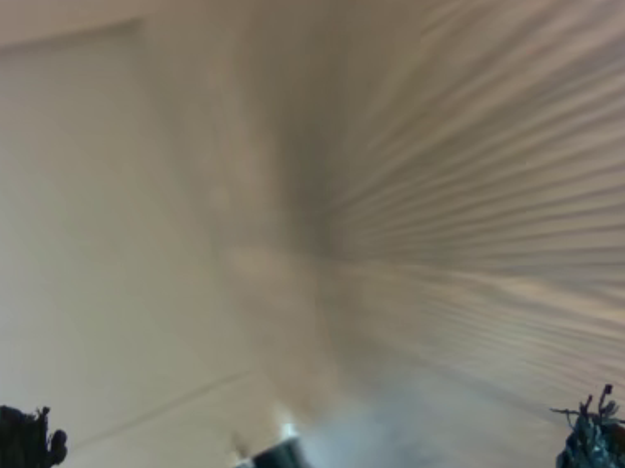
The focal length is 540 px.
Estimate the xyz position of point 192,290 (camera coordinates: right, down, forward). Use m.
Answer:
(-0.204, 0.097, 0.908)

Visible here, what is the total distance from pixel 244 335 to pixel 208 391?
11.4cm

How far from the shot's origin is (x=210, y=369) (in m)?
0.920

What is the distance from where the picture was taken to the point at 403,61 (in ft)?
0.889

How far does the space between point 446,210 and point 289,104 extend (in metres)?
0.184

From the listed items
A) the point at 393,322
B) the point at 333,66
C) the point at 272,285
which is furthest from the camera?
the point at 272,285

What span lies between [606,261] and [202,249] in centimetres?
77.3

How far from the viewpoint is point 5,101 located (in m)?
0.804

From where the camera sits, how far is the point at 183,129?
31.86 inches

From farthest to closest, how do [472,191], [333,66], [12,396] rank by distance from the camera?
[12,396] → [333,66] → [472,191]

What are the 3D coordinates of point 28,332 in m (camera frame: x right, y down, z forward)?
(-0.435, 0.151, 0.812)

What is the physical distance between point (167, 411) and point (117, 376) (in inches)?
4.07

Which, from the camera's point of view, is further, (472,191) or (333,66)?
(333,66)

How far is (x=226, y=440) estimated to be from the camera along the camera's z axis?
94.0 cm

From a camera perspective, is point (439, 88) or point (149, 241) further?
point (149, 241)

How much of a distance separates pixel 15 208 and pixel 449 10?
2.535 ft

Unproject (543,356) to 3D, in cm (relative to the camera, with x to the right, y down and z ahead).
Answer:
(11.0, 5.9, 25.3)

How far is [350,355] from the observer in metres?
0.498

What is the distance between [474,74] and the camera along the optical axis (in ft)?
0.754

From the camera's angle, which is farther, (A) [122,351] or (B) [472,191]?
(A) [122,351]

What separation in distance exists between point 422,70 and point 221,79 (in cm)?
34.2

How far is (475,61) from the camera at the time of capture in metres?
0.226

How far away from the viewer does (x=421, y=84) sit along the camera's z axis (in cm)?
26.4
